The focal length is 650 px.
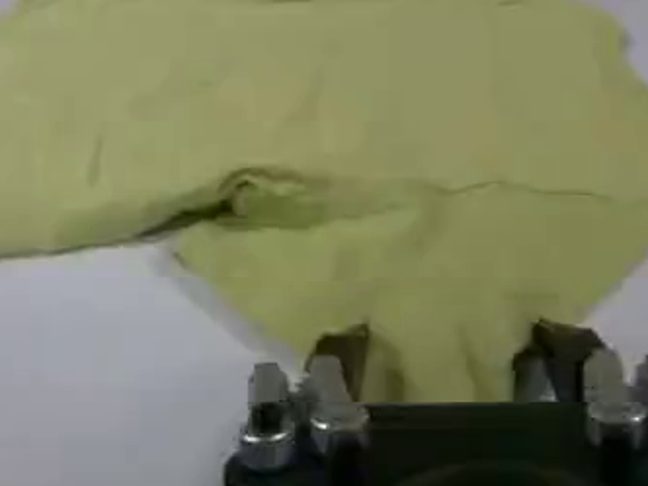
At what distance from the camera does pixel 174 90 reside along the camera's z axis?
41.3 centimetres

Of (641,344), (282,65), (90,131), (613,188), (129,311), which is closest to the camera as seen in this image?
(641,344)

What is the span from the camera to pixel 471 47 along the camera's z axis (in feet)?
1.448

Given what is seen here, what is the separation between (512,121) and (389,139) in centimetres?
7.2

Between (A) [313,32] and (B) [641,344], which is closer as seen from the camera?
(B) [641,344]

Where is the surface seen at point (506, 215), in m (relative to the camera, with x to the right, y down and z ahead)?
(0.082, -0.012, 0.282)

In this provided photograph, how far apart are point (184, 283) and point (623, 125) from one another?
9.62 inches

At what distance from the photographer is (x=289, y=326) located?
0.241 meters

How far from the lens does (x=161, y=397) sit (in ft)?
0.741

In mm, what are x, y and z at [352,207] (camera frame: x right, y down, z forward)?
(14, -16, 298)

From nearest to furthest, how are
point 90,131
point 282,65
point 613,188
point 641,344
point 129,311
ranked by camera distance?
point 641,344, point 129,311, point 613,188, point 90,131, point 282,65

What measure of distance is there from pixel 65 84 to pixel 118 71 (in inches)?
1.25

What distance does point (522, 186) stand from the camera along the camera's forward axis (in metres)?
0.299

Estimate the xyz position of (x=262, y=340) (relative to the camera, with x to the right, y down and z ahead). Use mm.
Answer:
(-20, 34, 239)

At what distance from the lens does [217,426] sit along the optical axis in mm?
214

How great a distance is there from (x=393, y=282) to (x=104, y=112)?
223mm

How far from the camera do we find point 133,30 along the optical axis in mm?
501

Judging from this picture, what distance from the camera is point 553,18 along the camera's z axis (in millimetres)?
473

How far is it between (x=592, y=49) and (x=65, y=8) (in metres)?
0.409

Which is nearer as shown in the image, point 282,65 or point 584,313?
point 584,313

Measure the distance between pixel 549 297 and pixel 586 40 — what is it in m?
0.280

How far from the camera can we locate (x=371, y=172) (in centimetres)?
31.7
